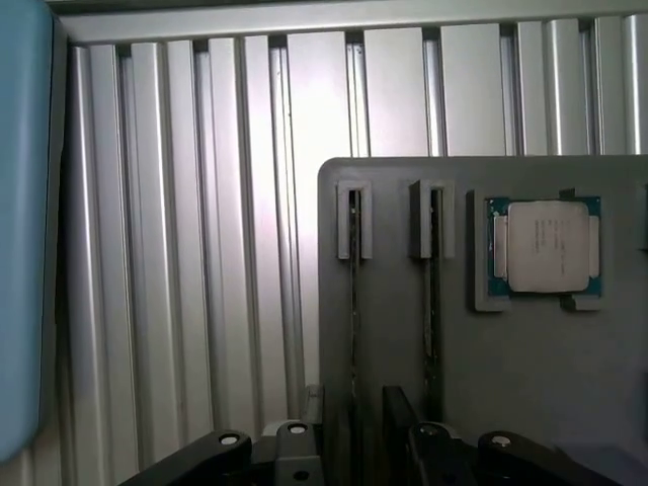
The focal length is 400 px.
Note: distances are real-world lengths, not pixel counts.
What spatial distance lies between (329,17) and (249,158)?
8.4 cm

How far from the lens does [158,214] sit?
0.21m

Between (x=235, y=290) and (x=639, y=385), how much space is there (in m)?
0.21

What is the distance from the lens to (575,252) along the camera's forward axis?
0.600 feet

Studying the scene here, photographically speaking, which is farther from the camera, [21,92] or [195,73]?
[195,73]

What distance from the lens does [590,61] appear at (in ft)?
0.67

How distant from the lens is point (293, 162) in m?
0.21

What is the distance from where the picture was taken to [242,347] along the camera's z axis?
0.21m

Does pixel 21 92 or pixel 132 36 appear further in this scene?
pixel 132 36

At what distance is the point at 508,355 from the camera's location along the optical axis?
197mm

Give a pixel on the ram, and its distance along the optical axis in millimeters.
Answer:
[352,305], 196 millimeters

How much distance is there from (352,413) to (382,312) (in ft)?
0.17

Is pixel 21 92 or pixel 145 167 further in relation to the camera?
pixel 145 167

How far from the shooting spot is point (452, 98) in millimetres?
205

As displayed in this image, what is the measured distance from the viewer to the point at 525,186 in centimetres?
19.6

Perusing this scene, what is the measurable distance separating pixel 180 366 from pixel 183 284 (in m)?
0.04

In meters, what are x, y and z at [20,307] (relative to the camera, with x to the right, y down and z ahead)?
(-0.131, 0.026, 0.171)

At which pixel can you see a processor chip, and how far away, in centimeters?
[546, 246], 18.3 centimeters

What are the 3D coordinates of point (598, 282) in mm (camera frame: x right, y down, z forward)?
(130, 17, 186)
